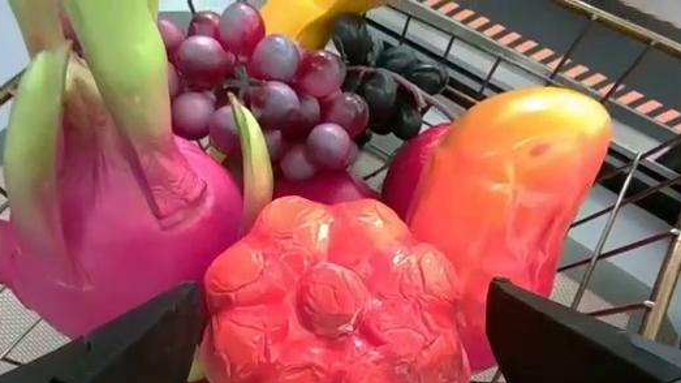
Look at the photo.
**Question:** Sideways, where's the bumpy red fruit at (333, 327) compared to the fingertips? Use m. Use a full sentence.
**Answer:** The TCP must translate sideways to align with the bumpy red fruit at (333, 327), by 0.005 m to the left.

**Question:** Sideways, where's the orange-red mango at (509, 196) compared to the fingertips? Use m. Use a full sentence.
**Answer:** The TCP must translate sideways to align with the orange-red mango at (509, 196), by 0.048 m to the right.

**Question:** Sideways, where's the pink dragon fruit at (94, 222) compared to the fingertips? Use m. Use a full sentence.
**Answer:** The TCP must translate sideways to align with the pink dragon fruit at (94, 222), by 0.073 m to the left.

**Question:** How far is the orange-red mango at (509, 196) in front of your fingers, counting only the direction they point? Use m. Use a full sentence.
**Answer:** For the fingertips to be even with the orange-red mango at (509, 196), the arm must advance 0.025 m.

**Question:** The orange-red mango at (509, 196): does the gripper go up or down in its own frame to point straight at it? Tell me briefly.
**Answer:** You'd move up.

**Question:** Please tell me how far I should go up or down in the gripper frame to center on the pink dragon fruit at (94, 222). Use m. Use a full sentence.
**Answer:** For the arm to point straight at the pink dragon fruit at (94, 222), its up/down shift in the gripper's own frame is 0.016 m up.

